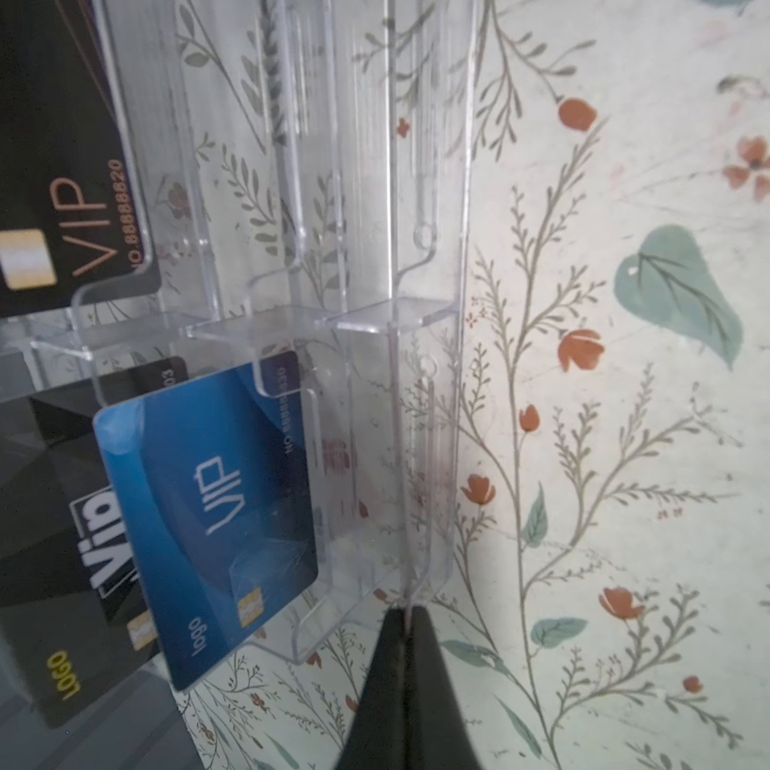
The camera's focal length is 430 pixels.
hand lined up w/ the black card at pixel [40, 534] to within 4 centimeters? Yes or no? no
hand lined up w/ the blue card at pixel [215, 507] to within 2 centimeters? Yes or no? no
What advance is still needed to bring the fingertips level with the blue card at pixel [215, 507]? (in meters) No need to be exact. 0.03
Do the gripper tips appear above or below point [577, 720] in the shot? above
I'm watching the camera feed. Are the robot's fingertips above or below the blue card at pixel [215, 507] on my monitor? below
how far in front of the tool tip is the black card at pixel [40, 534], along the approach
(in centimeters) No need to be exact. 1
